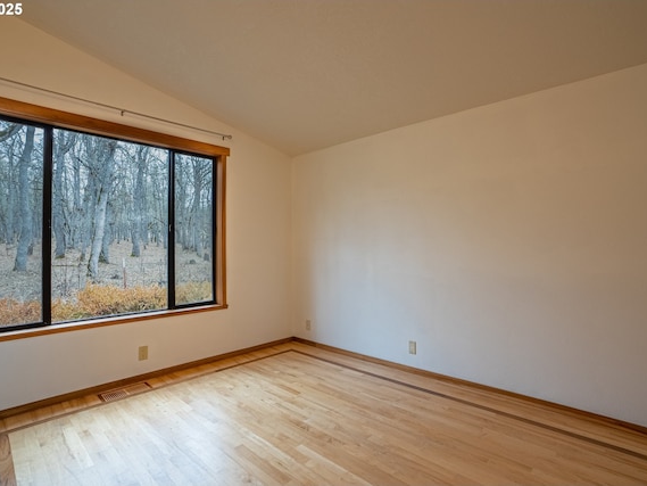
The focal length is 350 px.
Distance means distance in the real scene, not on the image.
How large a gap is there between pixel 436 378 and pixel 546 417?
0.95 m

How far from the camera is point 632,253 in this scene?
7.60 ft

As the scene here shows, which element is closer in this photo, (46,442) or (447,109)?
(46,442)

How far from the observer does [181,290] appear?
3.80 meters

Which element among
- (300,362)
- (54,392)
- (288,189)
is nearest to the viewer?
(54,392)

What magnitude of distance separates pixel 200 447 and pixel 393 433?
4.10 ft

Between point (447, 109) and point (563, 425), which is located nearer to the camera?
point (563, 425)

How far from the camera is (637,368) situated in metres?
2.29

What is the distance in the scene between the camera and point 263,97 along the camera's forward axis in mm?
3380

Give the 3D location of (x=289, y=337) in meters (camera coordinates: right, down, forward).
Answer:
(-0.45, 1.26, 4.73)

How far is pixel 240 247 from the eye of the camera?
415cm

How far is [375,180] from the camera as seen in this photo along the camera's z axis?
380 centimetres

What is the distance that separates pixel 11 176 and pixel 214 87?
1.76 metres

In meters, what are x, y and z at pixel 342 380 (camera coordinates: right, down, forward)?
(0.18, 1.29, 3.30)

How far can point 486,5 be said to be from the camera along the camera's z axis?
6.67 ft

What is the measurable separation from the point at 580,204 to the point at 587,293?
25.4 inches

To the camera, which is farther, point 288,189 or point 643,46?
point 288,189

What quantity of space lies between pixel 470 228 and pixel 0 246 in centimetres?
379

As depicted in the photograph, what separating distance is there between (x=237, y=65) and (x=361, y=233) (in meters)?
2.04

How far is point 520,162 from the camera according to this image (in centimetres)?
280

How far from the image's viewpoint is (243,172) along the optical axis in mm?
4184

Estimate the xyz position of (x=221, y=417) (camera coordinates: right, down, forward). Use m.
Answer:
(-0.75, 1.28, 2.62)

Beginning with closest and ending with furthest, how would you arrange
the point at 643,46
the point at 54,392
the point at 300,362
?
1. the point at 643,46
2. the point at 54,392
3. the point at 300,362
